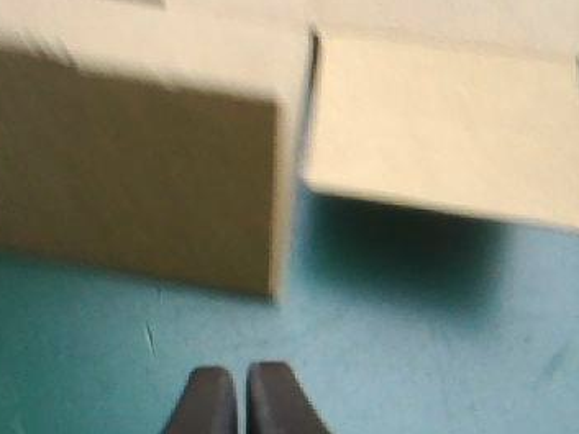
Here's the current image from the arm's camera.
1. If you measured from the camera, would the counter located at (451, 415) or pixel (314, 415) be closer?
pixel (314, 415)
